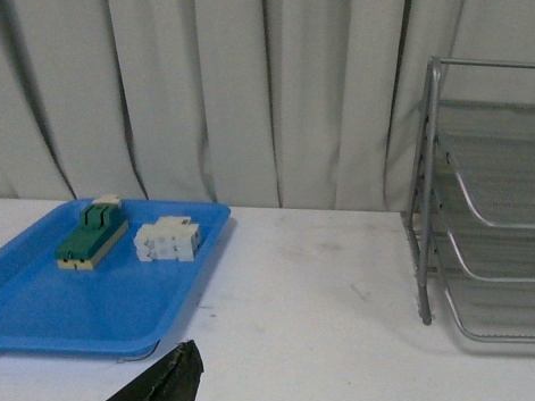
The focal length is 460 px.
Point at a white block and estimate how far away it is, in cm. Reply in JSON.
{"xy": [167, 240], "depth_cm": 59.5}
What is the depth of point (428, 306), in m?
0.53
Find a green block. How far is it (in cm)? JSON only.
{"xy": [92, 237], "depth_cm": 59.8}
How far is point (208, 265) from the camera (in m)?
0.60
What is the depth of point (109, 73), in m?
0.62
